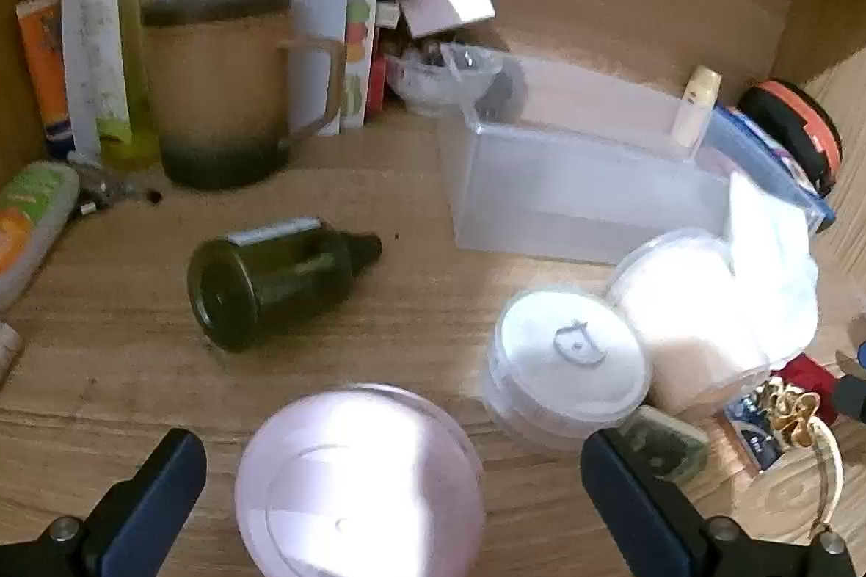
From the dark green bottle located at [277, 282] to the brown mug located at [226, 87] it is 14.5 centimeters.
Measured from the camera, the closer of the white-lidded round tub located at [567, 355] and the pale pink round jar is the pale pink round jar.
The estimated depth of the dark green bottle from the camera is 15.5 centimeters.
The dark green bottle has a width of 3.9 centimeters.
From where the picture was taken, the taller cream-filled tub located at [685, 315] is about 13.9 centimeters away.
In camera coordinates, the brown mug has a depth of 22.4 centimeters.
